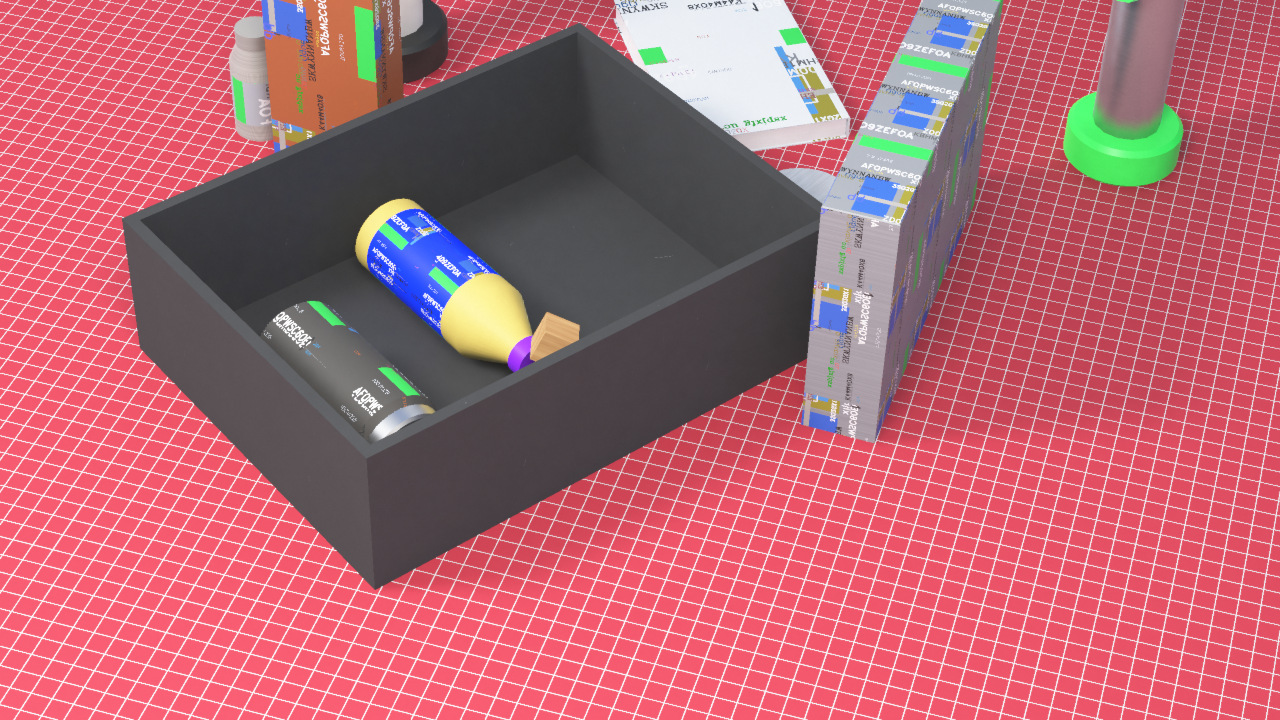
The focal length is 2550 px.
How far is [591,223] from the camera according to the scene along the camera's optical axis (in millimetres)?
1962

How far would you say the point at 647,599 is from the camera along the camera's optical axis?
65.93 inches

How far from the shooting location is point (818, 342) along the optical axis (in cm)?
174.8

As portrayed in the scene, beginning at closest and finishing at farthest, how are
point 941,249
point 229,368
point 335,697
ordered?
point 335,697
point 229,368
point 941,249

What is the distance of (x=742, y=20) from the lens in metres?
2.143

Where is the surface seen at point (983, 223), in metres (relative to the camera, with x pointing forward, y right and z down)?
(1.979, 0.266, -0.106)

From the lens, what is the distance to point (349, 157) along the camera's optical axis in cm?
186.4

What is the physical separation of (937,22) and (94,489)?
67.9 centimetres

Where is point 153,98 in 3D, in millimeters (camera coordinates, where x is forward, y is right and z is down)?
(2073, -395, -212)

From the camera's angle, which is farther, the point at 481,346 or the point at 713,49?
the point at 713,49

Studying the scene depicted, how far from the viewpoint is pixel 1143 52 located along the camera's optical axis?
195.2cm

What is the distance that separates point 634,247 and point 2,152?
51.0cm

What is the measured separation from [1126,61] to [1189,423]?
1.023 feet

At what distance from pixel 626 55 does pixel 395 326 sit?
391 millimetres

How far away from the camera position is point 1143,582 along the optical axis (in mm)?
1698

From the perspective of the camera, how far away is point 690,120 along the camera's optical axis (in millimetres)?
1873

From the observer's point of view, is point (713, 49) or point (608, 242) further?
point (713, 49)
